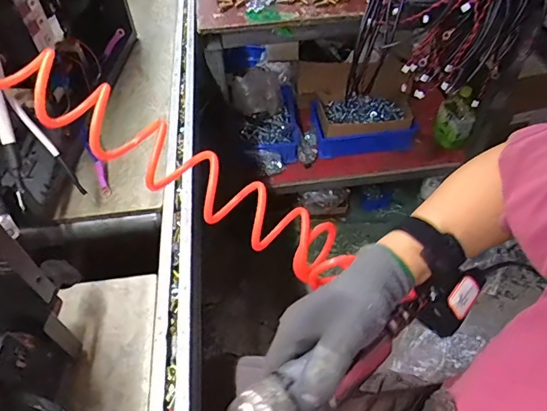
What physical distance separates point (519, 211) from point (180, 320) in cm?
36.0

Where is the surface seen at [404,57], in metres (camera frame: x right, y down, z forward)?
(0.380, -0.431, 1.223)

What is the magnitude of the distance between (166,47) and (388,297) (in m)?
0.720

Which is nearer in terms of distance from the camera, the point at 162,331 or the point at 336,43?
the point at 162,331

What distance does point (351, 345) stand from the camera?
29.3 cm

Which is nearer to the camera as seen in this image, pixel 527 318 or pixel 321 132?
pixel 527 318

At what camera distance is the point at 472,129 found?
1157 mm

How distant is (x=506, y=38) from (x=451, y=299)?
727mm

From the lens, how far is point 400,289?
1.122 ft

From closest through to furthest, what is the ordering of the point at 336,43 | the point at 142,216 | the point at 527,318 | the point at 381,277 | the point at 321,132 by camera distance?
1. the point at 527,318
2. the point at 381,277
3. the point at 142,216
4. the point at 321,132
5. the point at 336,43

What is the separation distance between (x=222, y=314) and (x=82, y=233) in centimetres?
68.2

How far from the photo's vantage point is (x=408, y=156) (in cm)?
122.3

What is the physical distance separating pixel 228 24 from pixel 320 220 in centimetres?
73.3

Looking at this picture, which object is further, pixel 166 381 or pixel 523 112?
pixel 523 112

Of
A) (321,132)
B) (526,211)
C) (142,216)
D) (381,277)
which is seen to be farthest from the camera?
(321,132)

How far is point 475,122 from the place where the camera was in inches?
44.74

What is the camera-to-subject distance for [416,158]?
1227 millimetres

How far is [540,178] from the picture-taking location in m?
0.300

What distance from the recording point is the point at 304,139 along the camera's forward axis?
4.253ft

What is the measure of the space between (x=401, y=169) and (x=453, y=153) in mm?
152

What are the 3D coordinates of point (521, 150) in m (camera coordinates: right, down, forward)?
(0.199, -0.044, 0.337)

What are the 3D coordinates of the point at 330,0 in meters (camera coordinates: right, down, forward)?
(0.117, -0.423, 0.870)

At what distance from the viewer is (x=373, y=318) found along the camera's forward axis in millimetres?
311
